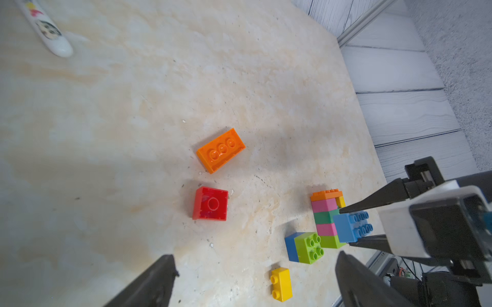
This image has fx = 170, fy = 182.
- If this image were projected onto a thin screen and watched from in front of the screen, would the orange brick at 216,154 appear to the left or right of the blue brick at 352,226?
A) left B) right
- A
- Coming at the blue brick at 352,226 from the same side as the orange brick at 216,154: is that the left or right in the camera image?
A) left B) right
- A
- Gripper yanks the small red lego brick at 211,198 sideways, camera view: which way does it go, left or right?
A) left B) right
- B
- Scanning the image from right to left, would you reach the small red lego brick at 211,198 before or after the gripper?
A) after B) before
- A
- Scrolling through this picture from its upper end, which of the blue brick at 352,226 or the orange brick at 216,154 do you come across first?
A) the orange brick B) the blue brick
- A
- If you slide a card upward over the picture from the bottom, which of the orange brick at 216,154 or the blue brick at 352,226 disappears later?
A) the orange brick B) the blue brick
- A
